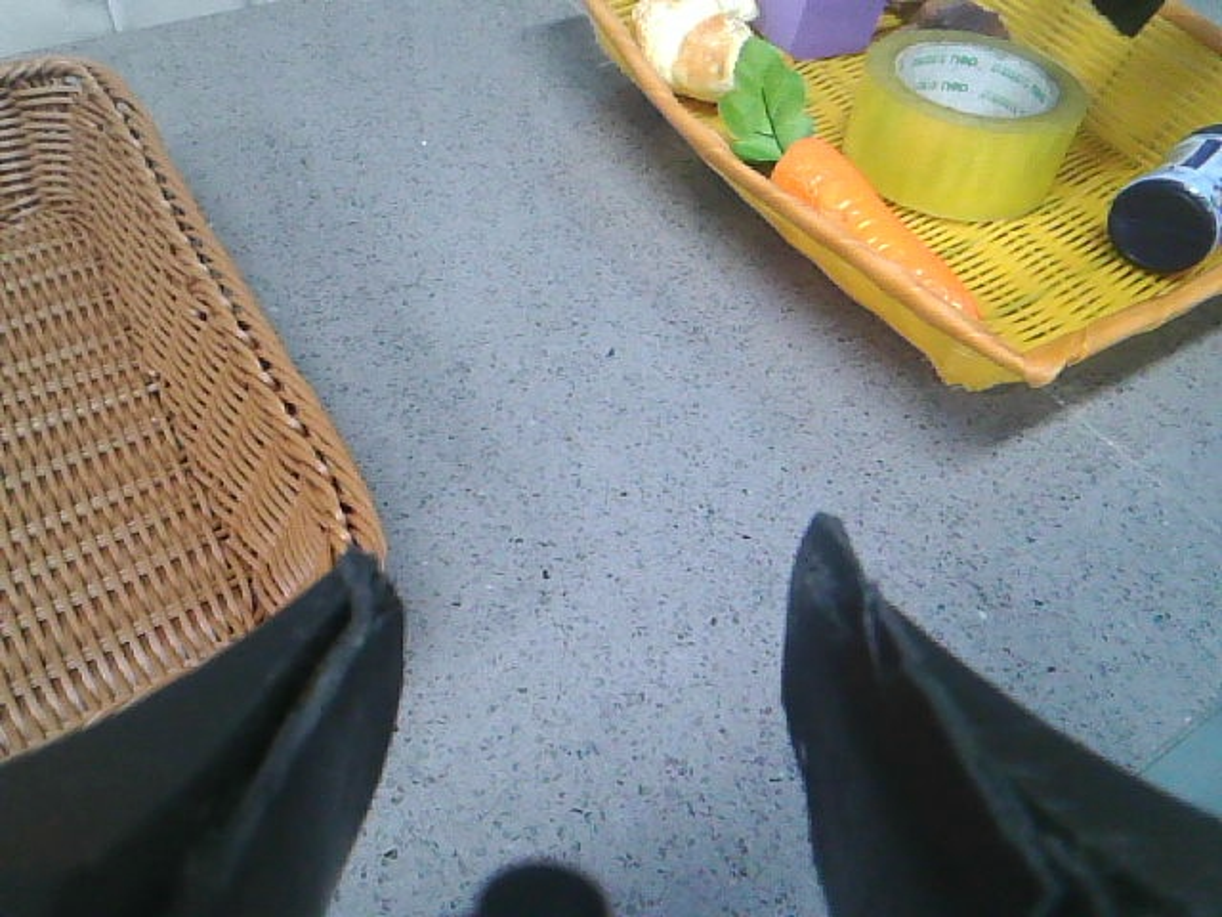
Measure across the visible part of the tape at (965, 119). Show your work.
Real size ≈ 10.3 cm
Edge pixels: (856, 98), (1065, 152)
Apparent size = sqrt((1065 - 856)^2 + (152 - 98)^2) = 216 px
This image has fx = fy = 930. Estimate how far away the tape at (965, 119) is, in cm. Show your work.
Distance from the camera = focal length * real size / apparent size = 930 * 10.3 / 216 = 44.3 cm
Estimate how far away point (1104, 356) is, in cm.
42.4
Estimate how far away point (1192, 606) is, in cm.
33.9
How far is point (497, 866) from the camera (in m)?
0.272
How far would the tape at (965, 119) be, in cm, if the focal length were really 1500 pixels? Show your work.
Distance from the camera = focal length * real size / apparent size = 1500 * 10.3 / 216 = 71.5 cm
